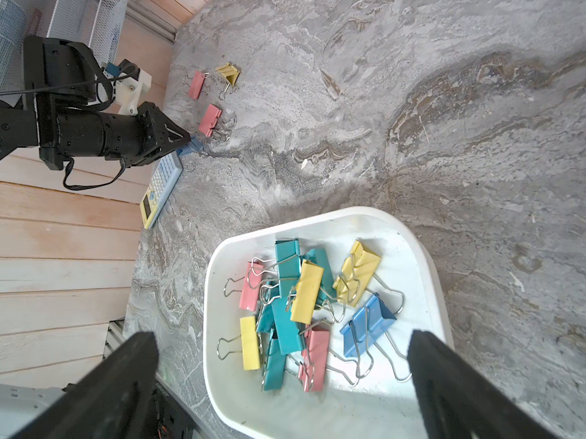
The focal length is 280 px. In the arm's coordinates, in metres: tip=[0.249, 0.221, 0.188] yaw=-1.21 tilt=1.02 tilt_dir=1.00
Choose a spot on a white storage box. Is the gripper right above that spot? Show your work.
White storage box: pixel (373, 409)
Going straight down, the gripper lands at: (442, 308)
Gap right in the picture ≈ -0.065 m
Gap up in the picture ≈ -0.080 m
Picture right, in the arm's axes = (cos(yaw), sin(yaw)) = (cos(-1.21), sin(-1.21)) = (0.353, -0.936)
Picture up, in the arm's axes = (-sin(yaw), cos(yaw)) = (0.936, 0.353)
Move = gap right · picture right + gap up · picture up = -0.065 · (0.353, -0.936) + (-0.080) · (0.936, 0.353) = (-0.098, 0.033) m
New position = tip + move = (0.249, 0.221) + (-0.098, 0.033) = (0.151, 0.254) m
Length of the move = √((-0.098)² + 0.033²) = 0.103 m
Lined up (within 0.02 m)? 0.103 ≥ 0.02, so no
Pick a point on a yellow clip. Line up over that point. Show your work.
Yellow clip: pixel (307, 288)
Going straight down, the gripper lands at: (442, 308)
Gap right in the picture ≈ -0.104 m
Gap up in the picture ≈ 0.011 m
Picture right, in the arm's axes = (cos(yaw), sin(yaw)) = (cos(-1.21), sin(-1.21)) = (0.353, -0.936)
Picture up, in the arm's axes = (-sin(yaw), cos(yaw)) = (0.936, 0.353)
Move = gap right · picture right + gap up · picture up = -0.104 · (0.353, -0.936) + 0.011 · (0.936, 0.353) = (-0.026, 0.101) m
New position = tip + move = (0.249, 0.221) + (-0.026, 0.101) = (0.223, 0.322) m
Length of the move = √((-0.026)² + 0.101²) = 0.104 m
Lined up before the move (within 0.02 m)? 0.104 ≥ 0.02, so no
